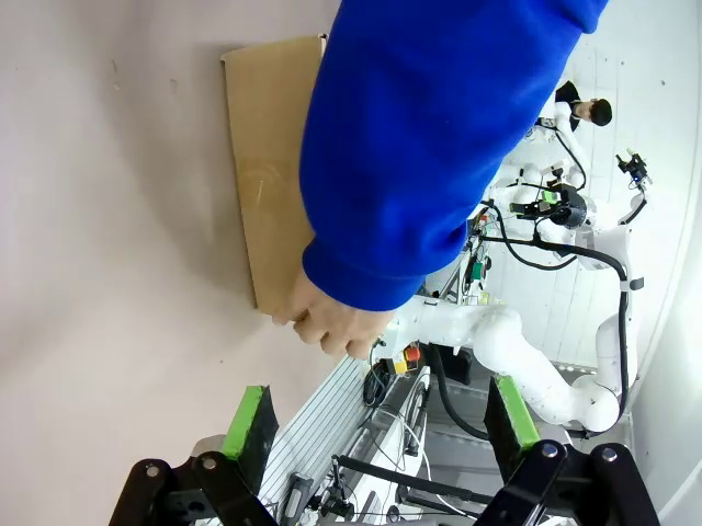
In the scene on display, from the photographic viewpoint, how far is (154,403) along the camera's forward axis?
0.947 ft

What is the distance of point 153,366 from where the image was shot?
28.6 cm

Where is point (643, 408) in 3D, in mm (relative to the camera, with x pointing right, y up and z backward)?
(2761, -1317, -2887)

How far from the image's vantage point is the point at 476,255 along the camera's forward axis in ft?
7.322

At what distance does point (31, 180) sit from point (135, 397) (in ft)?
0.592

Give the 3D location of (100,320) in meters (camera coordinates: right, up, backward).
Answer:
(-0.175, -0.036, -0.238)

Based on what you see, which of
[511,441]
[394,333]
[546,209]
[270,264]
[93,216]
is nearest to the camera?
[511,441]

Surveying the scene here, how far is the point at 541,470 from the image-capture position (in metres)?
0.081

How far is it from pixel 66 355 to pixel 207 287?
14.2cm

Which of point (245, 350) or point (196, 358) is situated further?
point (245, 350)

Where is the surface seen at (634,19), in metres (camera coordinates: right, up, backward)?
(2.123, 1.876, -1.996)

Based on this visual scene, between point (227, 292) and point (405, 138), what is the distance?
232 mm

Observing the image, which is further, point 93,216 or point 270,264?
point 270,264

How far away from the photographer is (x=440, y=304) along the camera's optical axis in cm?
97.9

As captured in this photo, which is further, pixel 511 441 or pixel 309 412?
pixel 309 412

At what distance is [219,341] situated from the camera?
35.6 cm

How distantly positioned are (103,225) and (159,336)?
4.06 inches

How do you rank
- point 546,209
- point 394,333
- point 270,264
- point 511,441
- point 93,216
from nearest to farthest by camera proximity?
point 511,441, point 93,216, point 270,264, point 546,209, point 394,333

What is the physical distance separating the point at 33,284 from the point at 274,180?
0.203 m

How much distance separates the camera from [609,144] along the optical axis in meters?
2.520

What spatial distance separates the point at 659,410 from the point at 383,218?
148.03 inches

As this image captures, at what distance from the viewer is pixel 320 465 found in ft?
2.955

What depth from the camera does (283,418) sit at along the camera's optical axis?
475 mm
